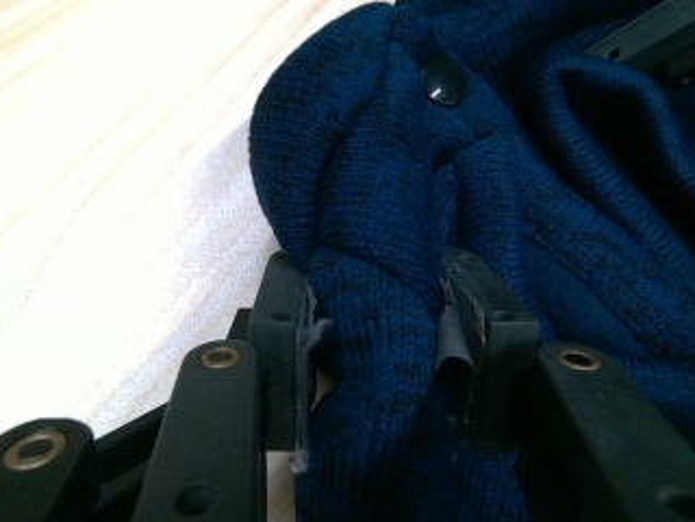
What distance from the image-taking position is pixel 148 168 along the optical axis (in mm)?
126

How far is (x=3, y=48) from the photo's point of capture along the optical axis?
13.2 cm

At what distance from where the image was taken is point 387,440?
7.3cm

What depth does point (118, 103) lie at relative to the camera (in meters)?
0.131

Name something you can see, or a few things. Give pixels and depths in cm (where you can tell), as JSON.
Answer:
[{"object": "dark snap button", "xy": [441, 79]}, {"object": "knit", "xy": [383, 327], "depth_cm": 7.8}]

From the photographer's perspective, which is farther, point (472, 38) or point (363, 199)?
point (472, 38)

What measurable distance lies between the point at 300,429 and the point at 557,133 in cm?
7.9

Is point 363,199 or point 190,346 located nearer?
point 363,199

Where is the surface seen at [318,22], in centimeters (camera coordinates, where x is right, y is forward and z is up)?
(-1.0, 15.2, 7.7)

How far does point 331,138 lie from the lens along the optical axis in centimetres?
8.3

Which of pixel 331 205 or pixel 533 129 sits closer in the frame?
pixel 331 205

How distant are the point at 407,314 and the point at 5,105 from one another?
0.126 meters

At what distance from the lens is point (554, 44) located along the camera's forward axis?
0.358 ft

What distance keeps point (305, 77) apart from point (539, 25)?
62 millimetres

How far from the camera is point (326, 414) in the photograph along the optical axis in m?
0.079

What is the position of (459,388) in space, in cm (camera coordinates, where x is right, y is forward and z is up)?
(1.9, 8.1, -2.2)

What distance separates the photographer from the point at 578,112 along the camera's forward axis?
0.349ft

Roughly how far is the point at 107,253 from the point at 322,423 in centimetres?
7.4
